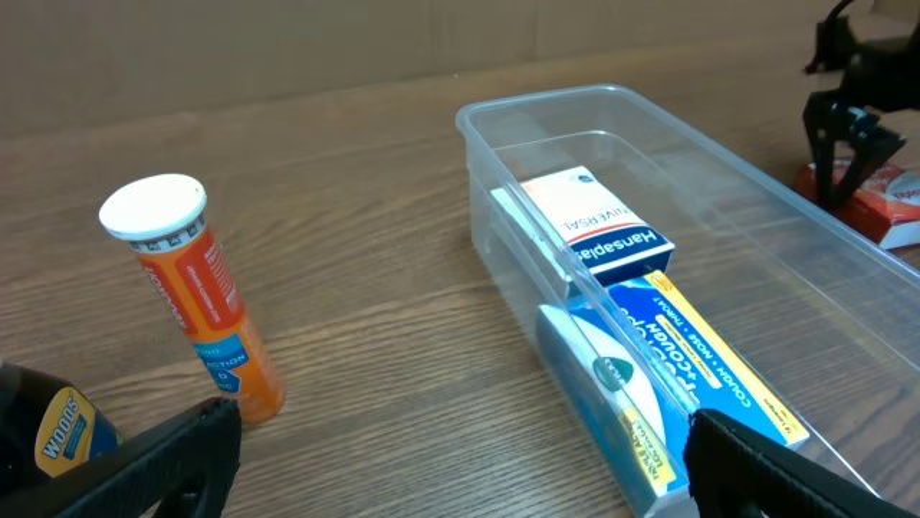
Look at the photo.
(1) How far are the tips of the gripper jaws from the red box located at <880, 210>? (Unit: centimeters)
Solution: 40.0 cm.
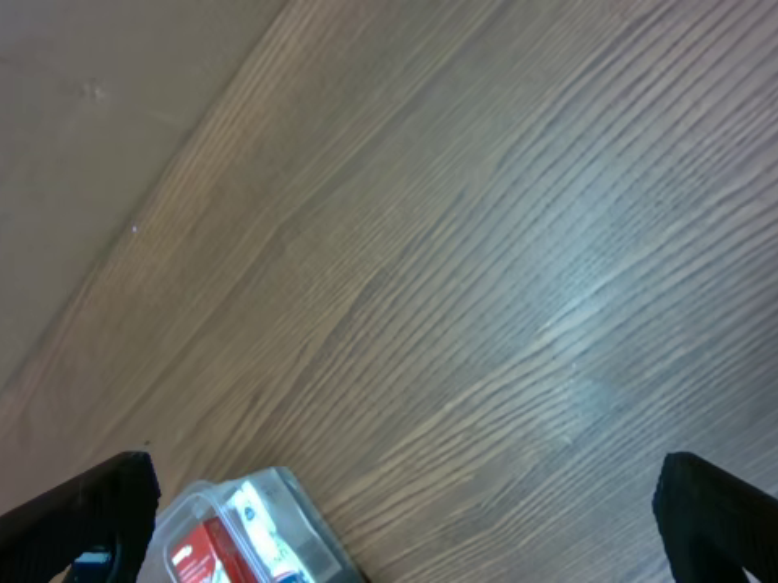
(2) How far are the tips of the gripper jaws from the red box located at <206, 557>? (Unit: centimeters)
Solution: 41.4 cm.
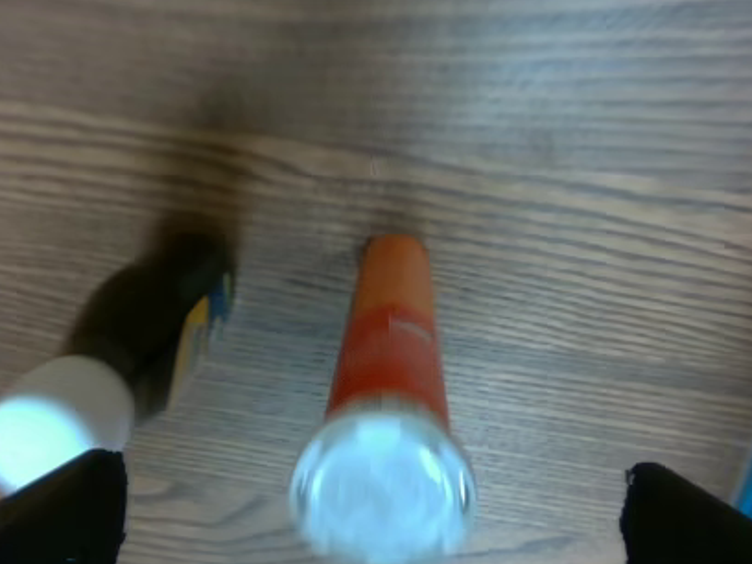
(3) How far are the tips of the gripper jaws from the orange tube located at <389, 360>? (Unit: centimeters)
Solution: 3.7 cm.
